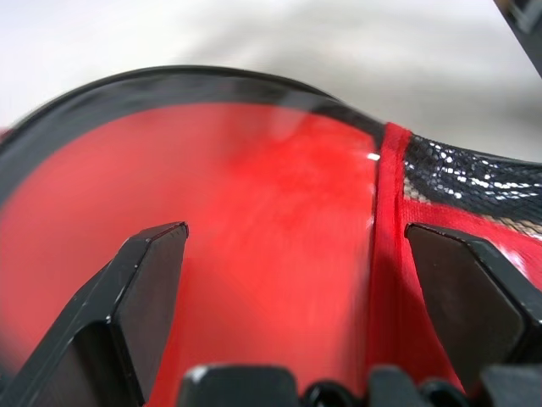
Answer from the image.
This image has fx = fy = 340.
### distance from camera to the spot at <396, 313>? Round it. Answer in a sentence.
The depth of the spot at <396, 313> is 4 inches.

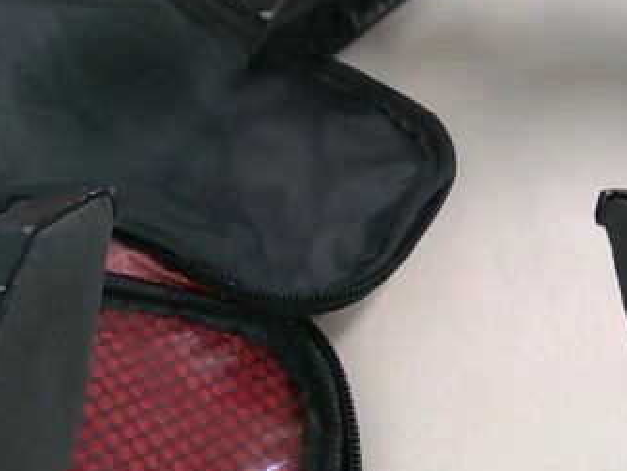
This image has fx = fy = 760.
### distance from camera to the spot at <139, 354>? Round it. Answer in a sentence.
The depth of the spot at <139, 354> is 8 inches.

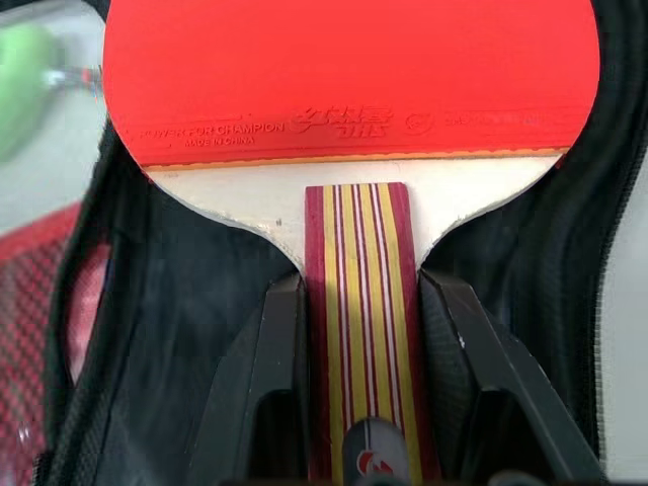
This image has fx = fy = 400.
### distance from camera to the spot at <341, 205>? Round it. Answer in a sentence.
The depth of the spot at <341, 205> is 4 inches.

